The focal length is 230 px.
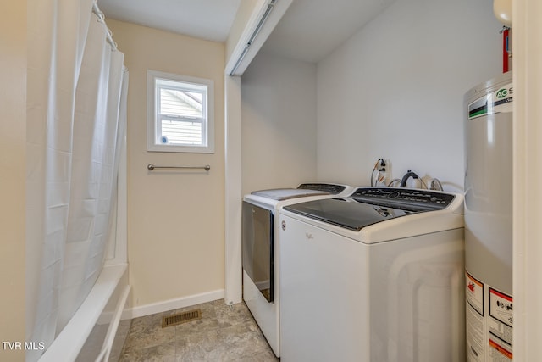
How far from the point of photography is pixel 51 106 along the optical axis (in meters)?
0.84

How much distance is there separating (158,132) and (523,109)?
85.9 inches

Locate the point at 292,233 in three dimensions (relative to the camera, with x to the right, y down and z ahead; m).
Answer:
(0.12, 0.29, 1.24)

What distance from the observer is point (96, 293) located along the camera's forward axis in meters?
1.38

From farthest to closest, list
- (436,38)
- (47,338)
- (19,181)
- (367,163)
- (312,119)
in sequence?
(312,119) > (367,163) > (436,38) > (47,338) > (19,181)

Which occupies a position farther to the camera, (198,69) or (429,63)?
(198,69)

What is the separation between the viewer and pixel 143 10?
5.66 feet

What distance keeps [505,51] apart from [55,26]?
5.54ft

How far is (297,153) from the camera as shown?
2.45 metres

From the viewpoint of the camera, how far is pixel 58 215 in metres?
0.93

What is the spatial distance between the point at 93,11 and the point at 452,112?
2.08m

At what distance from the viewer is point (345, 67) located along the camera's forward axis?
2107mm

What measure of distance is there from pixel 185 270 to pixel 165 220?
0.49 m

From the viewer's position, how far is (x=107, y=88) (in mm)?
1438

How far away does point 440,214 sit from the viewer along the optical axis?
0.95 m

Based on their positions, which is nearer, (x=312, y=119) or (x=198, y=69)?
(x=198, y=69)

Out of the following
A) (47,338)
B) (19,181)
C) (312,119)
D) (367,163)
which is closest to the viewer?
(19,181)

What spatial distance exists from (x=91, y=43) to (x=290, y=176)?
182 centimetres

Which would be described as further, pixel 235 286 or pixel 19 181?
pixel 235 286

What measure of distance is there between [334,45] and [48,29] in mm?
2108

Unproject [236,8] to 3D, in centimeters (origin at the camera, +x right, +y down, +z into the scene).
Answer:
(-26, -130, 171)

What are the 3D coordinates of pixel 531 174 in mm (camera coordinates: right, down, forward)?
(323, -8, 280)

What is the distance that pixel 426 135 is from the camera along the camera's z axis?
1.45 metres
